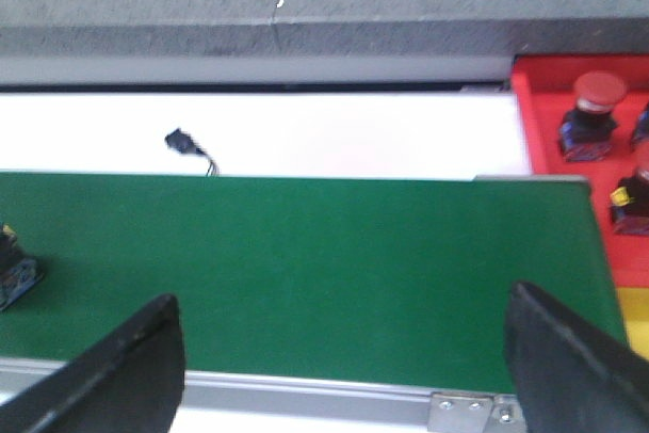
Q: From the wrist camera's view, which side of the red button at (602, 89) faces toward the gripper: left or right?
Options: right | left
A: left
Q: Suppose you stand behind the camera facing the same way. Which shoulder, left or right, is the red tray at (643, 260) closer to?
Options: right | left
A: right
